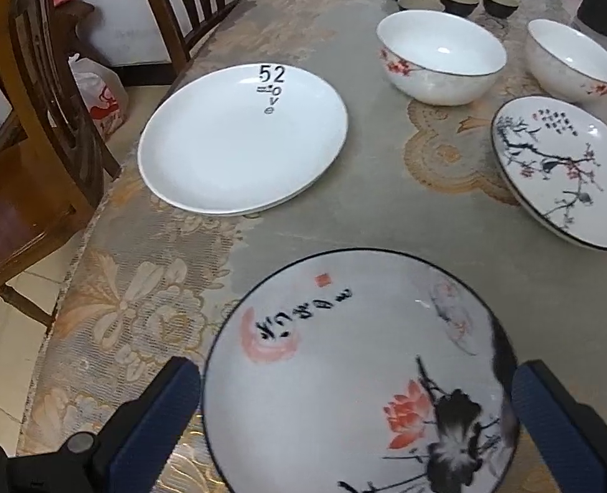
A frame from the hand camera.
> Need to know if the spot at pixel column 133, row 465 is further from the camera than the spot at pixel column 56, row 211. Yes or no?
no
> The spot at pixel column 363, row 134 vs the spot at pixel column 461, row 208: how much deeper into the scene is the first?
0.044 m
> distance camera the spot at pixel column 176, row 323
0.250 m
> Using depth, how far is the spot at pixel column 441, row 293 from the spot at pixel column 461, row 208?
0.092 m
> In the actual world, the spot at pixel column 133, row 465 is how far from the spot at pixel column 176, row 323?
0.186 m
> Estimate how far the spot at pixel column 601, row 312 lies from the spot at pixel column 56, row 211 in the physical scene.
0.930 m
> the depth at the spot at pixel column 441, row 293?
0.223 m
